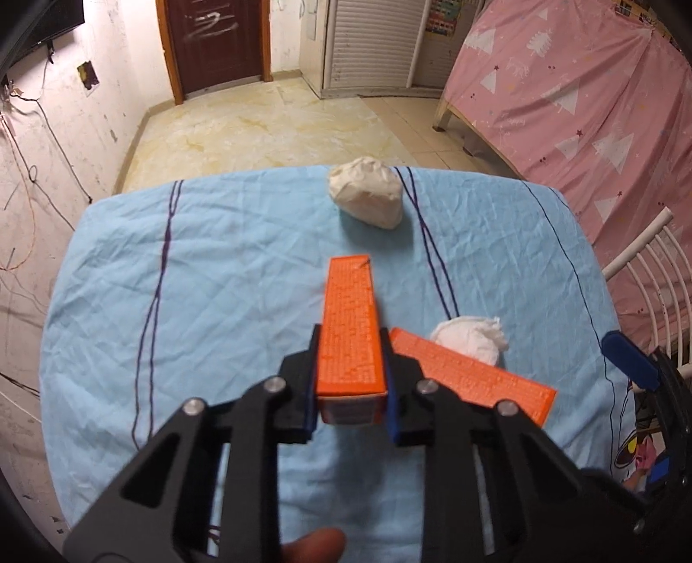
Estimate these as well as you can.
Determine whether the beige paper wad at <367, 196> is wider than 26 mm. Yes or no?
yes
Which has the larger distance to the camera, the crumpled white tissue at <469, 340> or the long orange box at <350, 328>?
crumpled white tissue
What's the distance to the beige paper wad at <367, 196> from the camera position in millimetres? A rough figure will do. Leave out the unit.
163
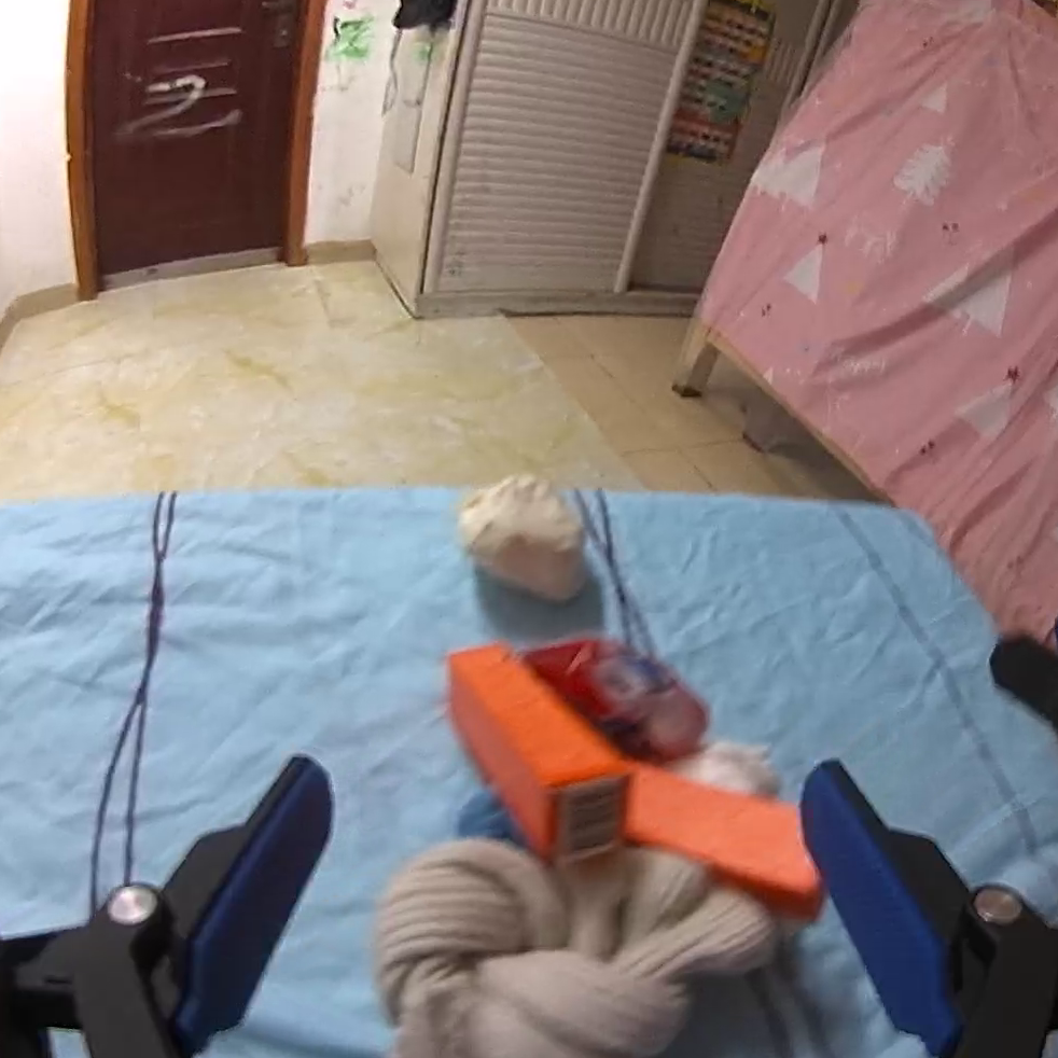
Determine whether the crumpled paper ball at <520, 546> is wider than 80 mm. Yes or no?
no
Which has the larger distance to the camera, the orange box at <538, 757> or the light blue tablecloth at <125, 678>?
light blue tablecloth
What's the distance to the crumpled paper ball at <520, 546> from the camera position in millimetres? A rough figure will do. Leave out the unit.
255
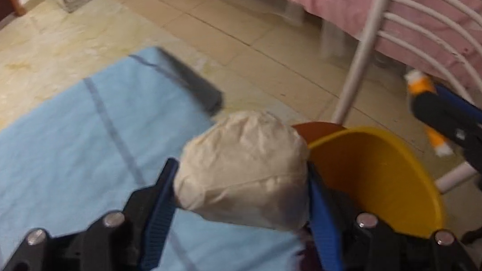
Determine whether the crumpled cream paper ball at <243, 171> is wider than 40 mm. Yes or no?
yes
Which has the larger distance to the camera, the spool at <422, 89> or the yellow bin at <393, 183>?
yellow bin
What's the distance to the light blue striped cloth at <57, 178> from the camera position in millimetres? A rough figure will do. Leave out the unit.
195
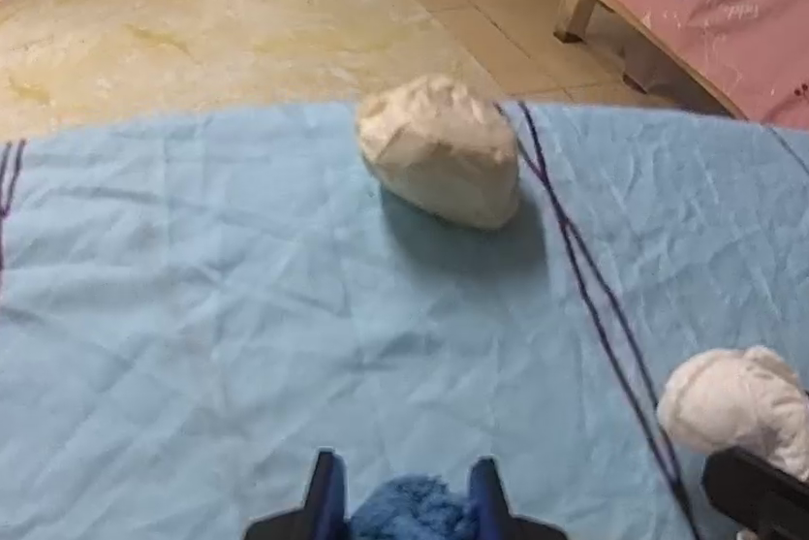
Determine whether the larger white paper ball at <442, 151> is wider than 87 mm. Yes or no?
no
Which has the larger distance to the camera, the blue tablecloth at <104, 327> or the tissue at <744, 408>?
blue tablecloth
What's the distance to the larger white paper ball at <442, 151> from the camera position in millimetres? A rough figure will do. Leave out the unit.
168
